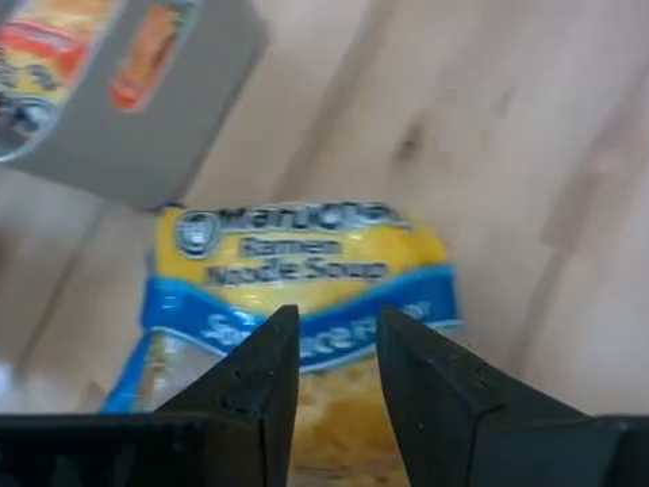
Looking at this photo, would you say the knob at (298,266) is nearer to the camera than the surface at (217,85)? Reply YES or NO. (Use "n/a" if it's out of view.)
n/a

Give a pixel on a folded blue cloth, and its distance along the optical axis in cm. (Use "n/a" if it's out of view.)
n/a

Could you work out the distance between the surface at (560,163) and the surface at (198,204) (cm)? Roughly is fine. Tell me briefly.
It comes to 16 centimeters.

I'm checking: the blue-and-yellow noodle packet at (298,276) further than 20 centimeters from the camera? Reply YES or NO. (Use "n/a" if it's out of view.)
NO

